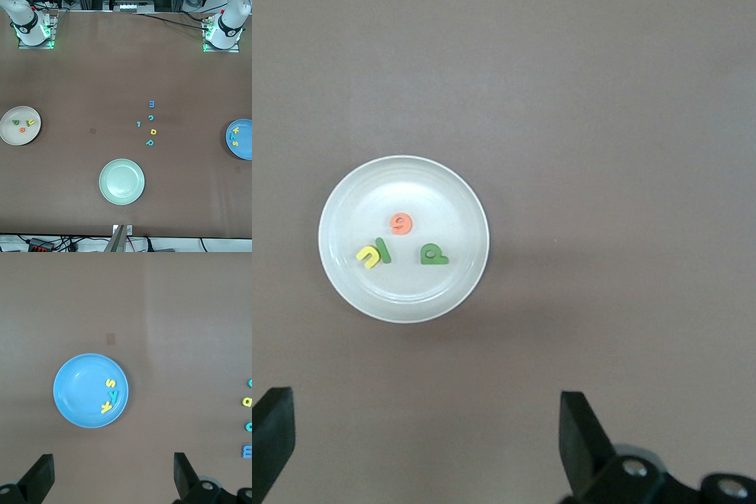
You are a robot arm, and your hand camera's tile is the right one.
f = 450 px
- the beige plate located at 406,292 less than 30 inches from the end effector fingertips
- yep
